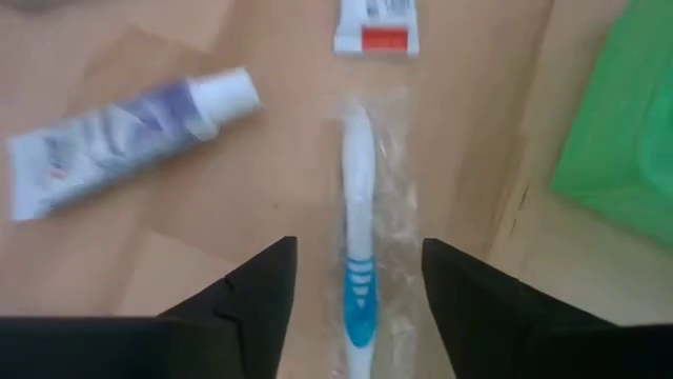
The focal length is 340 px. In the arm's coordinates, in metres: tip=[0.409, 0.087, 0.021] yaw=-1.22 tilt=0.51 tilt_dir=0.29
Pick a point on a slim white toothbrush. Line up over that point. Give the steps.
Slim white toothbrush: at (357, 222)
Spot straight below the gripper: (359, 247)
Gap right in the image: about -0.001 m
Gap up in the image: about 0.010 m
Image right, in the arm's axes = (cos(yaw), sin(yaw)) = (cos(-1.22), sin(-1.22)) = (0.344, -0.939)
Image up, in the arm's axes = (-sin(yaw), cos(yaw)) = (0.939, 0.344)
Move = gap right * image right + gap up * image up = -0.001 * (0.344, -0.939) + 0.010 * (0.939, 0.344) = (0.009, 0.004) m
Target = tip + move = (0.409, 0.087) + (0.009, 0.004) = (0.418, 0.091) m
Distance to move = sqrt(0.009^2 + 0.004^2) = 0.010 m
Lined up already (within 0.02 m)? 0.010 < 0.02, so yes
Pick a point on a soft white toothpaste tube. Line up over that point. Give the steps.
Soft white toothpaste tube: at (127, 131)
Spot straight below the gripper: (359, 247)
Gap right in the image: about -0.086 m
Gap up in the image: about 0.041 m
Image right, in the arm's axes = (cos(yaw), sin(yaw)) = (cos(-1.22), sin(-1.22)) = (0.344, -0.939)
Image up, in the arm's axes = (-sin(yaw), cos(yaw)) = (0.939, 0.344)
Move = gap right * image right + gap up * image up = -0.086 * (0.344, -0.939) + 0.041 * (0.939, 0.344) = (0.009, 0.095) m
Target = tip + move = (0.409, 0.087) + (0.009, 0.095) = (0.418, 0.182) m
Distance to move = sqrt(0.009^2 + 0.095^2) = 0.095 m
Lined up already (within 0.02 m)? 0.095 >= 0.02, so no
